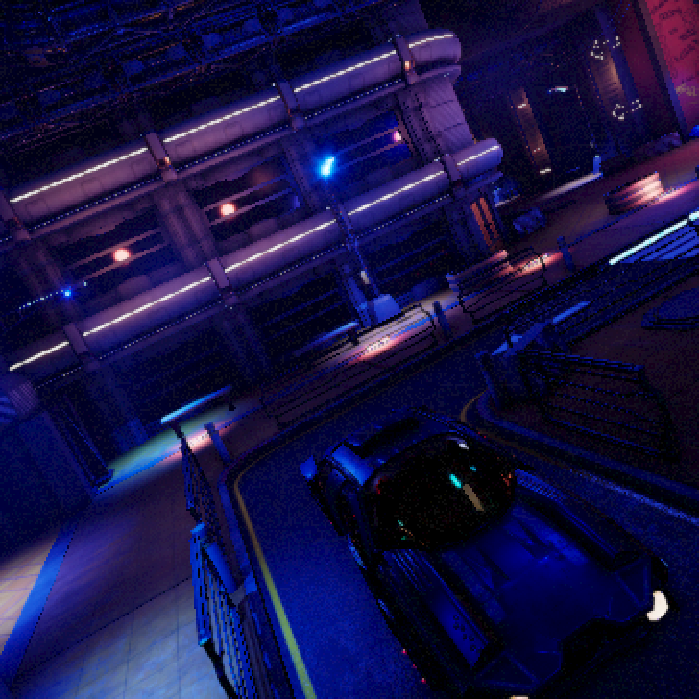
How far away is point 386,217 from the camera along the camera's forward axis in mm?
23275

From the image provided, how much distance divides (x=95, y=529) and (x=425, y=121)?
60.6 ft

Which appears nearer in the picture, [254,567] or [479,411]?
[254,567]

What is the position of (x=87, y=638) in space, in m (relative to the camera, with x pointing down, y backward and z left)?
(4.40, -9.56, 3.98)

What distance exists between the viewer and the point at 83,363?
2046 cm

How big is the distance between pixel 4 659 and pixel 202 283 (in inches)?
524

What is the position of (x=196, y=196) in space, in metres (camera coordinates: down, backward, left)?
(-5.54, -22.21, 5.50)

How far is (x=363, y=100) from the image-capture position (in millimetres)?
22667

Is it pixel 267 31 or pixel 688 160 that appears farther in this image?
pixel 688 160

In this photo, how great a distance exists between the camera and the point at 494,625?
4.79 m

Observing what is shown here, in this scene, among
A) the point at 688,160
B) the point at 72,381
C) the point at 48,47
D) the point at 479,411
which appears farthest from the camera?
the point at 688,160

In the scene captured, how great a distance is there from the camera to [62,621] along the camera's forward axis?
10.6 metres

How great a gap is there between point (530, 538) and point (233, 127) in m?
19.2

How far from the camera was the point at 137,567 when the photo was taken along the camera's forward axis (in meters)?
11.3

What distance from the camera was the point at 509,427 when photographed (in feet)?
32.6

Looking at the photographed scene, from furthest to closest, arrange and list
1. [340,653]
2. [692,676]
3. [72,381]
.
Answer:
[72,381] → [340,653] → [692,676]

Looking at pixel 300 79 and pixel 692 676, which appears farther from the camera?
pixel 300 79

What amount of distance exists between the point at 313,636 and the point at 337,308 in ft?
56.8

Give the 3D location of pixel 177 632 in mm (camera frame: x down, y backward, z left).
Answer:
(3851, -8525, 2331)

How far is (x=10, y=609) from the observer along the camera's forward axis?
39.9ft

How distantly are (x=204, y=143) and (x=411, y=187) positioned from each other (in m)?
7.70

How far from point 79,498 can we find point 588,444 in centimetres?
1395

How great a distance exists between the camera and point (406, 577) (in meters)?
5.58
